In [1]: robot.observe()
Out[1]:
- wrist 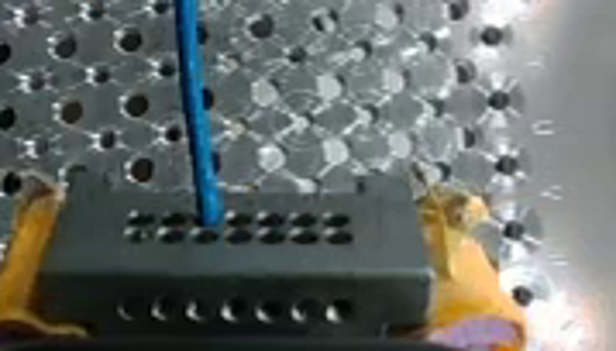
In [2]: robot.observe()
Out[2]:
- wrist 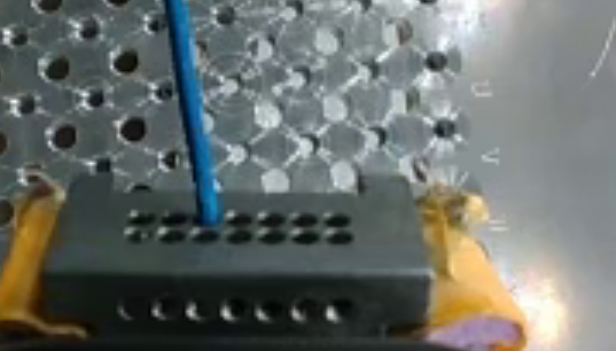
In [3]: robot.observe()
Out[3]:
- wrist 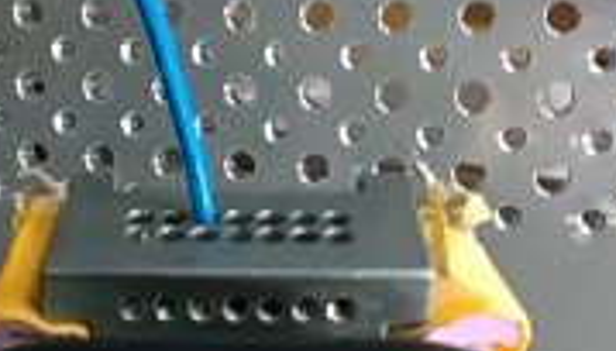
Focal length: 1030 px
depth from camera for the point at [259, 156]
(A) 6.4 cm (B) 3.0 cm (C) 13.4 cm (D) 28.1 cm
D
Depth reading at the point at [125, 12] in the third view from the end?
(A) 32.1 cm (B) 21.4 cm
A
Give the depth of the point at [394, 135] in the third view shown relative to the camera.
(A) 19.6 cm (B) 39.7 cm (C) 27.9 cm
C
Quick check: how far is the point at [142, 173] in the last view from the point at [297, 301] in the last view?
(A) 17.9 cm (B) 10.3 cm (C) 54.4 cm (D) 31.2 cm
A
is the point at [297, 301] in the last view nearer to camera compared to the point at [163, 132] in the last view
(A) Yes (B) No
A
